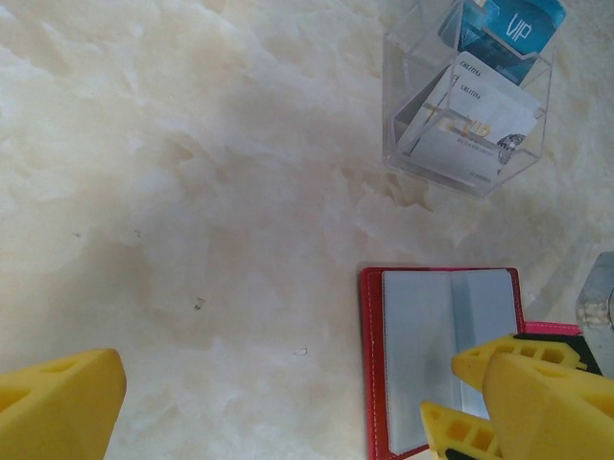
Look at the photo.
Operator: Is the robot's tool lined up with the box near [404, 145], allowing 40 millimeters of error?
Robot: no
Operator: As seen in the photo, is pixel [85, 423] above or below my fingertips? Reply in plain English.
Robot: In the photo, pixel [85, 423] is below the fingertips.
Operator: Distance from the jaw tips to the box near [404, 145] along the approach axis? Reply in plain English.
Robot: Moving straight along its axis, the tool tip reaches the level of the box near [404, 145] after 16.2 centimeters.
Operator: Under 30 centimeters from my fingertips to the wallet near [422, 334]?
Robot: yes
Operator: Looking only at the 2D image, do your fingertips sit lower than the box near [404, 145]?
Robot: Yes.
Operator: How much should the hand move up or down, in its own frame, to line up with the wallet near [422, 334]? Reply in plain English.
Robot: In the tool frame, the vertical correction needed to align with the wallet near [422, 334] is 7.7 centimeters down.
